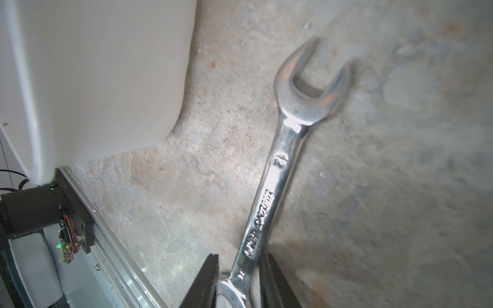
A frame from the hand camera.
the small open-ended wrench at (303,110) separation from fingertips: 0.08 m
